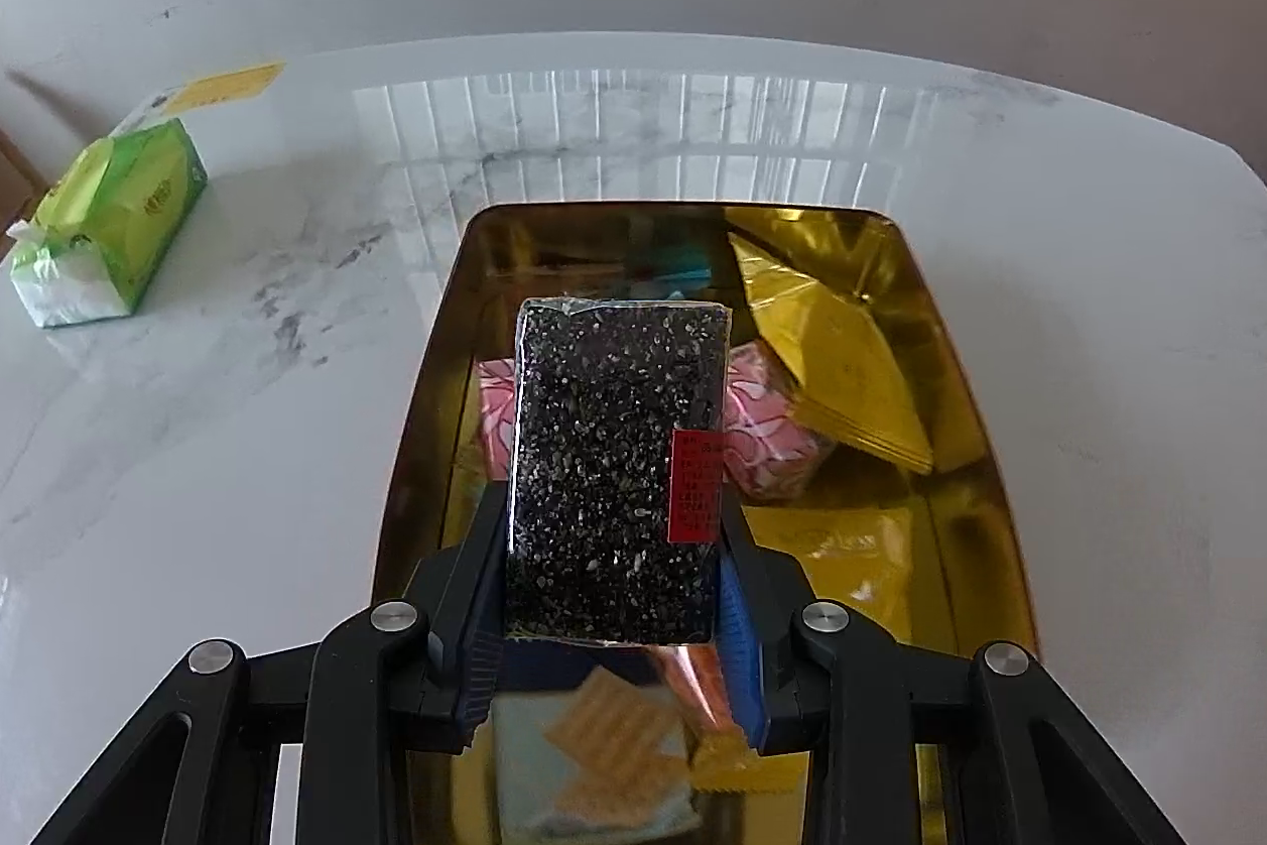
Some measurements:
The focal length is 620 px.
Based on the photo, the length of the black speckled snack pack at pixel (614, 462) is estimated at 55 millimeters.
The green tissue pack at pixel (115, 230) is at a depth of 266 millimeters.
From the look of it, the black speckled snack pack at pixel (614, 462) is 94 millimeters from the camera.
The width of the black speckled snack pack at pixel (614, 462) is 33 millimeters.
